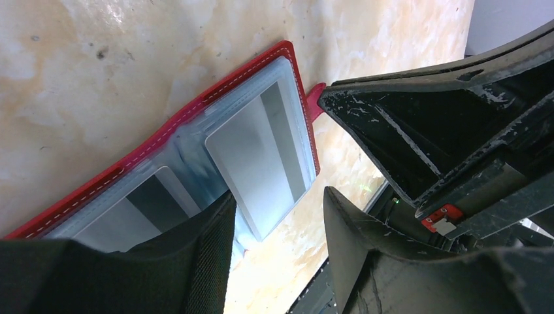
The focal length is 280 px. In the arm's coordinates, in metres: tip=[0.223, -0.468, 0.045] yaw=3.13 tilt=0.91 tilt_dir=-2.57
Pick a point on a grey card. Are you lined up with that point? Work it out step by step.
Grey card: pixel (251, 163)
Spot straight below the gripper: (261, 183)
Offset right in the image ≈ -0.006 m
Offset up in the image ≈ 0.015 m
Image right, in the arm's axes = (cos(yaw), sin(yaw)) = (cos(3.13), sin(3.13)) = (-1.000, 0.012)
Image up, in the arm's axes = (-sin(yaw), cos(yaw)) = (-0.012, -1.000)
Move = offset right × image right + offset up × image up = -0.006 × (-1.000, 0.012) + 0.015 × (-0.012, -1.000) = (0.006, -0.015) m
Target = tip + move = (0.223, -0.468) + (0.006, -0.015) = (0.229, -0.483) m
Distance to move = √(0.006² + (-0.015)²) = 0.016 m
Lined up (within 0.02 m)? 0.016 < 0.02, so yes
